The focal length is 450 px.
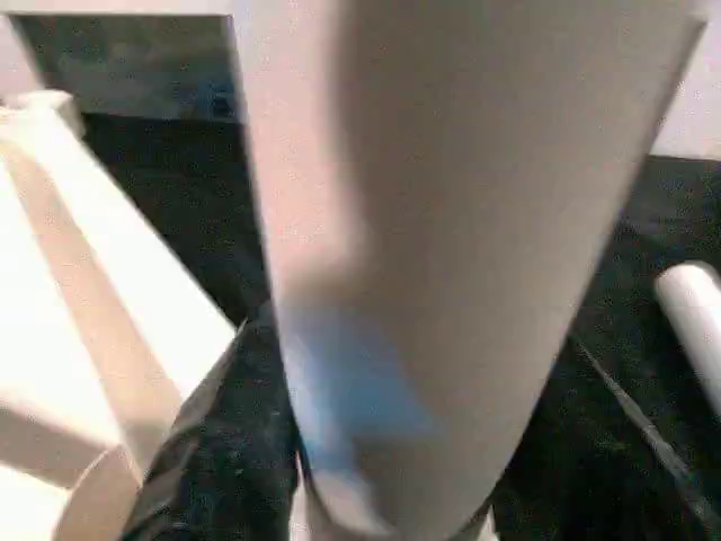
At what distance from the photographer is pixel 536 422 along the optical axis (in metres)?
0.07

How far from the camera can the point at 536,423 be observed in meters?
0.07

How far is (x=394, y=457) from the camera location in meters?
0.07

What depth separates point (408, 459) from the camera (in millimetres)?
66

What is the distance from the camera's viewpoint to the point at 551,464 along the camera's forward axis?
0.07 metres

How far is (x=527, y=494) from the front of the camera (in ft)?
0.24

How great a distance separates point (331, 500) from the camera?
7.6 cm

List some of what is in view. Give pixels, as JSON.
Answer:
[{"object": "leg", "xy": [451, 225]}]

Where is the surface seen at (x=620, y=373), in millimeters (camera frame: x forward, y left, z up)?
(275, -162, -63)

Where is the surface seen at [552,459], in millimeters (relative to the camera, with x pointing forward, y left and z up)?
(68, -30, -29)

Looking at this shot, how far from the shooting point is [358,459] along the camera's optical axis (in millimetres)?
68
